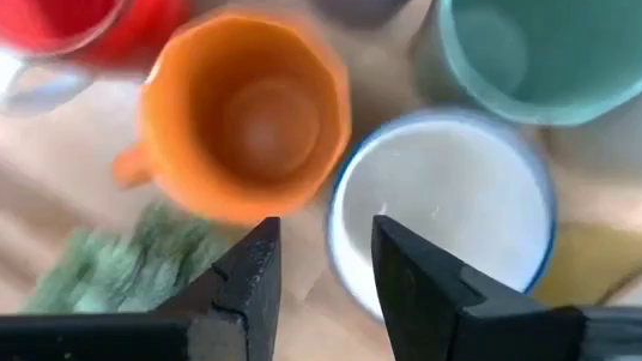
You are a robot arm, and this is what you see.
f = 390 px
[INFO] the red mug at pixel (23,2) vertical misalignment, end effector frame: up by 2.5 inches
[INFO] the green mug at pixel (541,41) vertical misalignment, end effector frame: up by 1.8 inches
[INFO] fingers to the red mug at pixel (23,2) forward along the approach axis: 3.6 inches
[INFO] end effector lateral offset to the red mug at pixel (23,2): left by 5.2 inches
